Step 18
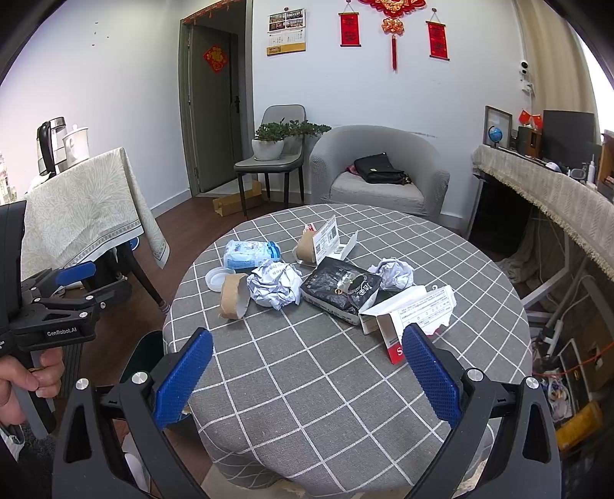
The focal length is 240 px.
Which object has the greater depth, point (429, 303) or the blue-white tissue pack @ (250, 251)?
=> The blue-white tissue pack @ (250, 251)
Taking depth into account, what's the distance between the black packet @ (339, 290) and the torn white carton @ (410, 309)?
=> 3.1 in
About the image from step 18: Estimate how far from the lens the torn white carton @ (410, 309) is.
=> 6.9 in
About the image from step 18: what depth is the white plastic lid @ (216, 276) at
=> 11.4 in
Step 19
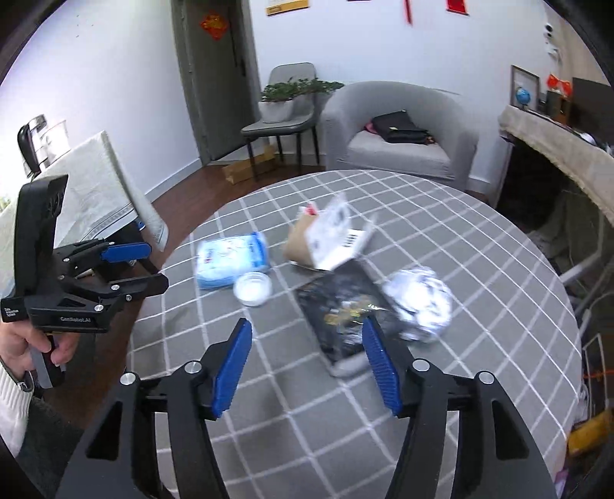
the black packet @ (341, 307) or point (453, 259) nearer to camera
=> The black packet @ (341, 307)
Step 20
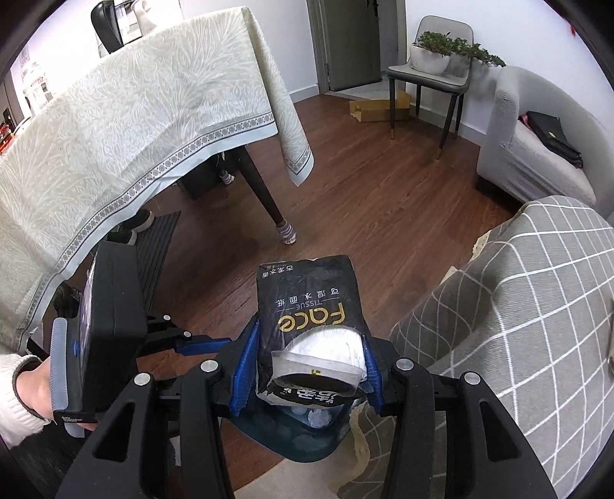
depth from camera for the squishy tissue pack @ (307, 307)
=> 4.1 in
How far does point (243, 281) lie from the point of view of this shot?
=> 29.8 in
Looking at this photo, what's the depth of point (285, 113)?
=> 15.9 in
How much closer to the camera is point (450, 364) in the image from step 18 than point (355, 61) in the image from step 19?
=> 40.2 in
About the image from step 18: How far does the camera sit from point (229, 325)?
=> 9.0 in
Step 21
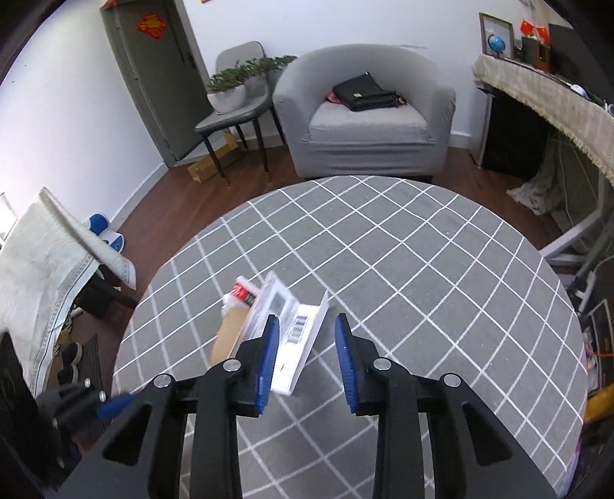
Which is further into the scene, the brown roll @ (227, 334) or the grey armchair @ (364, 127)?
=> The grey armchair
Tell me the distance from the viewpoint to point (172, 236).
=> 46.8 in
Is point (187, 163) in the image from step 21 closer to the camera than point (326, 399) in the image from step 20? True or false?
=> False
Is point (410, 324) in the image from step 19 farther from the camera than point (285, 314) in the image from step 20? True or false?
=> True
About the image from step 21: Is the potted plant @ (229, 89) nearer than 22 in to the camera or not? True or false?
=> False
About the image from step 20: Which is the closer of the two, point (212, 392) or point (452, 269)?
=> Point (212, 392)
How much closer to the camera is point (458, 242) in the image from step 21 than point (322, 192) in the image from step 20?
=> 30.2 in
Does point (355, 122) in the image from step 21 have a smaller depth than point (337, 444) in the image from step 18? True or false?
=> False
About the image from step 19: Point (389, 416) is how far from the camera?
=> 4.6 in
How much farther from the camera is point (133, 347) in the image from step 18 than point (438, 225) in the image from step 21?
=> 20.7 in
